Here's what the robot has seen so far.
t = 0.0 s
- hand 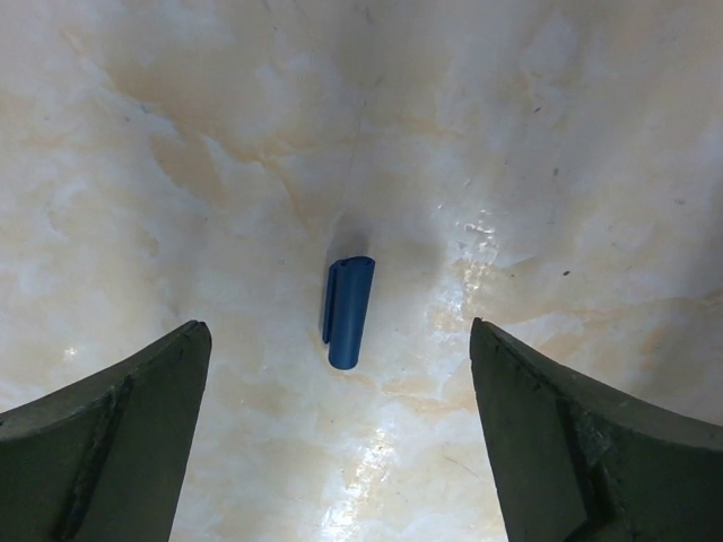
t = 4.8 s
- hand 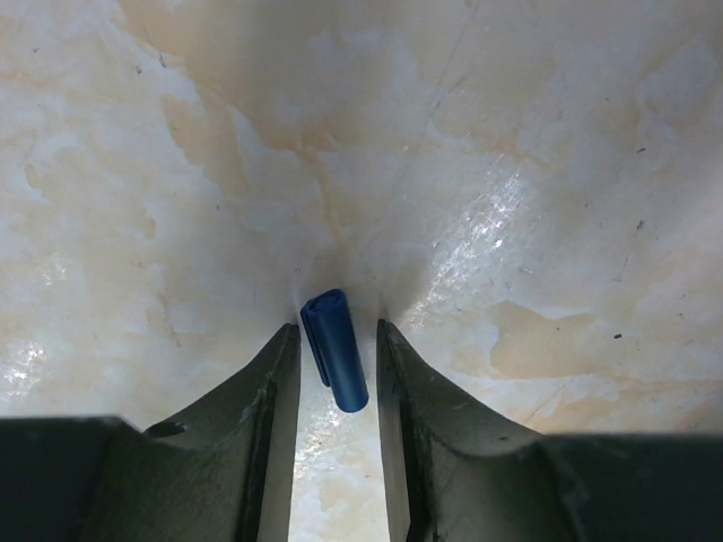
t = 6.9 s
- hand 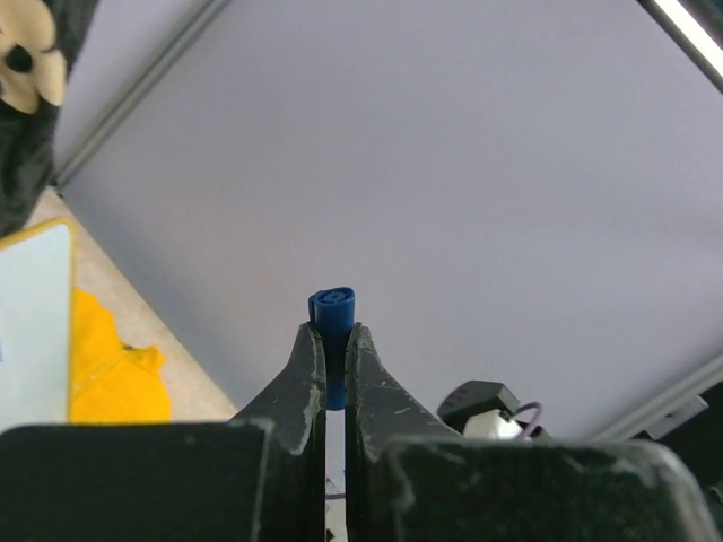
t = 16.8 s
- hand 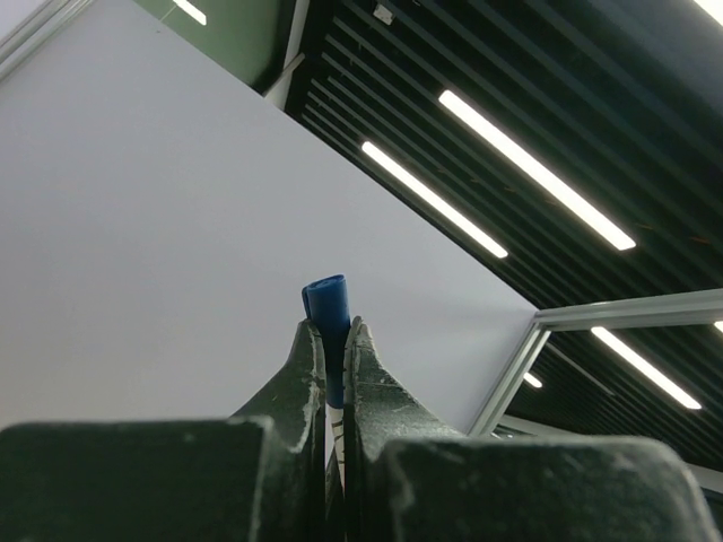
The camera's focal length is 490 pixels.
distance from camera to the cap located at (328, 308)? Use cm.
Around 13.8 cm.
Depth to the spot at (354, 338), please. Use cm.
Around 12.7 cm.
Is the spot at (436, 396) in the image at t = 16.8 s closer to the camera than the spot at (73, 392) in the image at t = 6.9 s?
No.
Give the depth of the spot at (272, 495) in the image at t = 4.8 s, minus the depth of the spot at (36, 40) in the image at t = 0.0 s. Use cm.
-4.7 cm.
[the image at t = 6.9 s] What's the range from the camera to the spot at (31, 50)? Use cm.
Around 37.0 cm.
